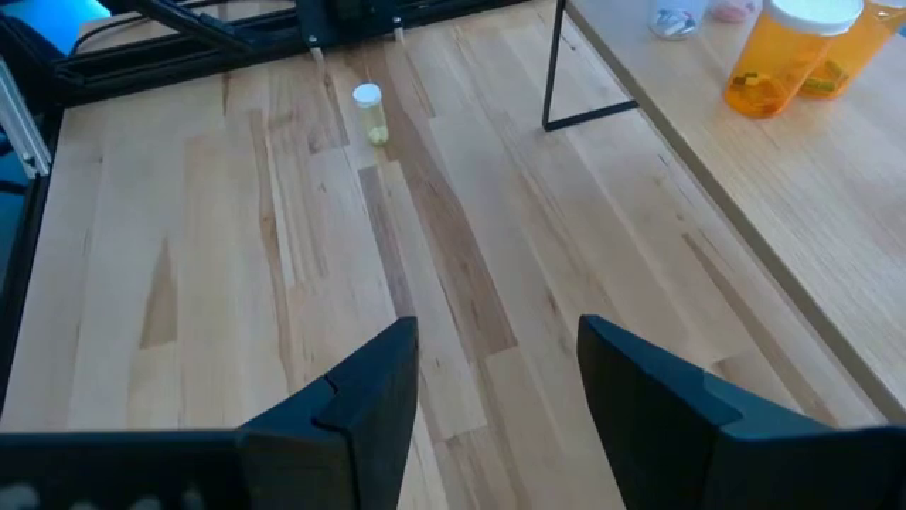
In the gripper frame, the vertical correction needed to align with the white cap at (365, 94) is 4.9 cm up.
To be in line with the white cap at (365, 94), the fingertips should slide 10.5 cm to the left.
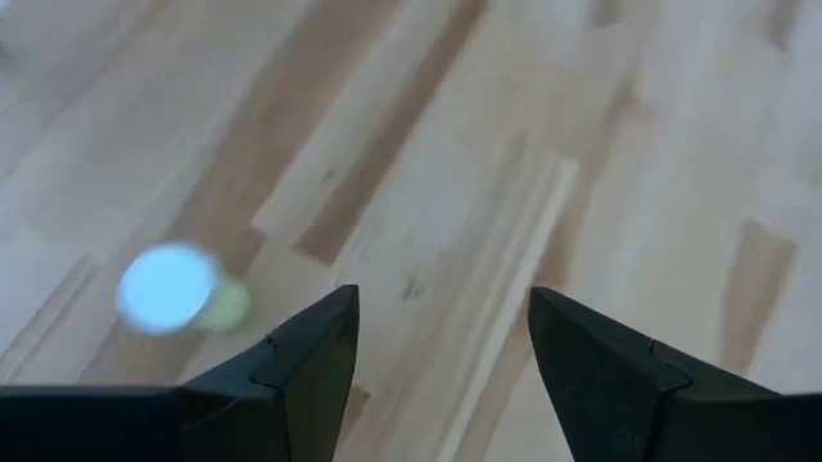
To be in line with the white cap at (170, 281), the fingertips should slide 8.9 cm to the left.
